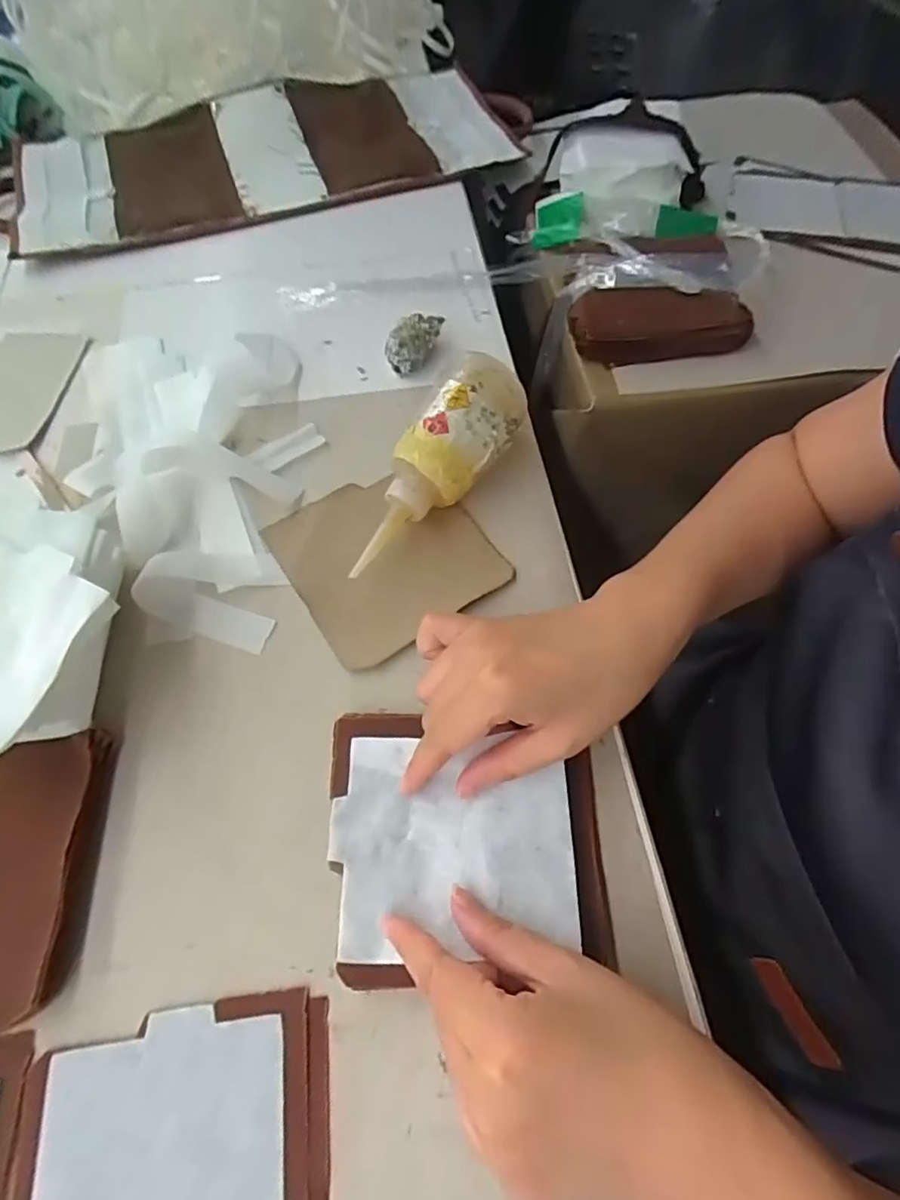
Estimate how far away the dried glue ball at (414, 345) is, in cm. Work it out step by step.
Endpoints: (430, 314), (399, 377)
Real span ~ 5.8 cm
Span in the image = sqrt((430 - 399)**2 + (377 - 314)**2) = 70 px
Focal length ~ 560 px
Depth = focal length * real span / span in the image = 560 * 5.8 / 70 = 46.4 cm
